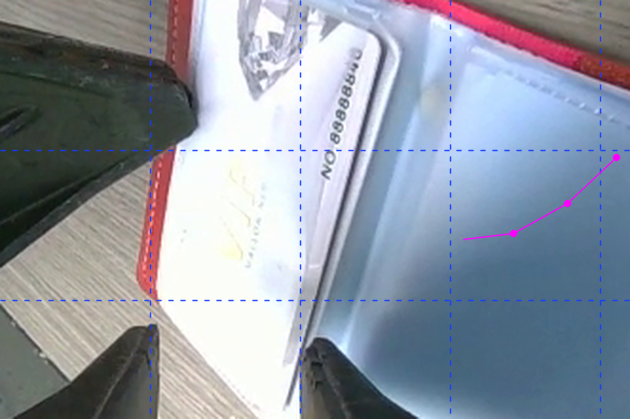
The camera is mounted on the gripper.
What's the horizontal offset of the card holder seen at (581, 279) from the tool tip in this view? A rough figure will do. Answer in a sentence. Lining my fingers up with the card holder seen at (581, 279) takes a sideways move of 0.05 m right.
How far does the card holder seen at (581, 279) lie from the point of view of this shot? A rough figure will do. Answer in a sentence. As far as I can tell, the card holder seen at (581, 279) is 0.11 m from the camera.
